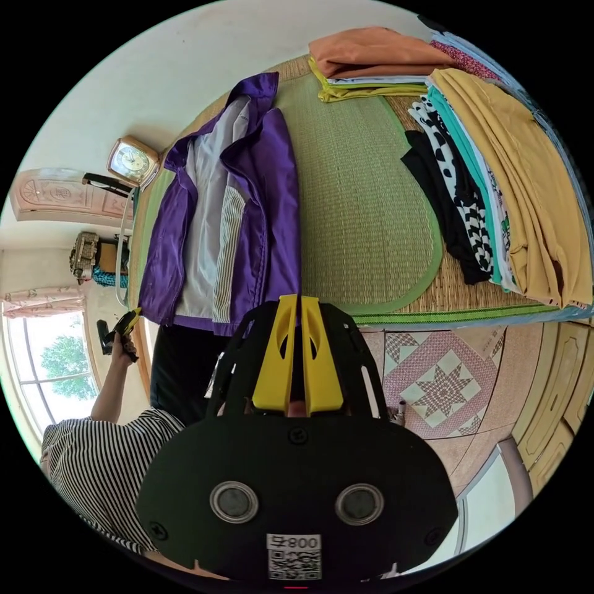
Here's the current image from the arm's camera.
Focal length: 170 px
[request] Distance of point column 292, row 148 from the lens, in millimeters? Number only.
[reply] 258
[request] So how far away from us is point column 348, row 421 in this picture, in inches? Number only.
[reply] 1.9
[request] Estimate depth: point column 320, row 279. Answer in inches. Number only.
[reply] 10.2
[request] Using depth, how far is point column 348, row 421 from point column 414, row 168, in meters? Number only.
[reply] 0.316
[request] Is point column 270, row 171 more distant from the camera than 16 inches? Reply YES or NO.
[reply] NO
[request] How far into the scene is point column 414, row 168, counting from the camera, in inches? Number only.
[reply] 7.1
